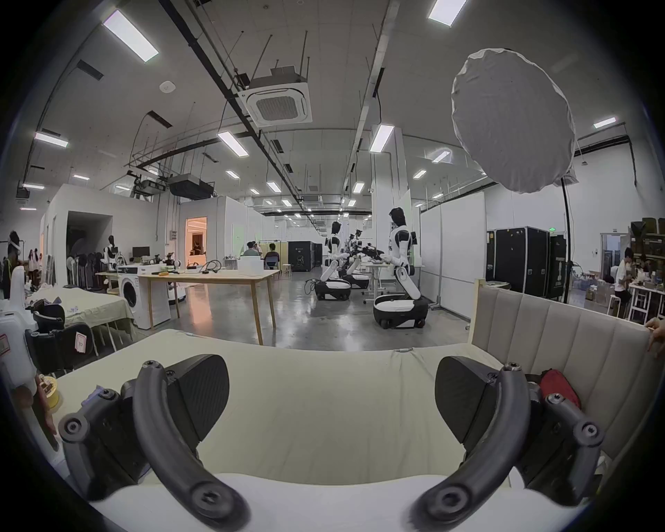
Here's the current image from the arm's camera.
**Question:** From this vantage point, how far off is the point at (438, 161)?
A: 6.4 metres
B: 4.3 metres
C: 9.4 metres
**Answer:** A

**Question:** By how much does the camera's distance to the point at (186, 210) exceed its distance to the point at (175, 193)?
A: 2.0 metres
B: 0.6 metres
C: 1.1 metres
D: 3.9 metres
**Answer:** C

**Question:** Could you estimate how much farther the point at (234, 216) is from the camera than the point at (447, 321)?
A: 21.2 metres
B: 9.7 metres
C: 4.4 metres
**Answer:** C

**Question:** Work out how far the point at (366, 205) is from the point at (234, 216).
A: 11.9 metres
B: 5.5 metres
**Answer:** B

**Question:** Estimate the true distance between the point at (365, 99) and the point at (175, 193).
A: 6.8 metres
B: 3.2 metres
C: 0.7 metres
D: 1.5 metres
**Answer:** A

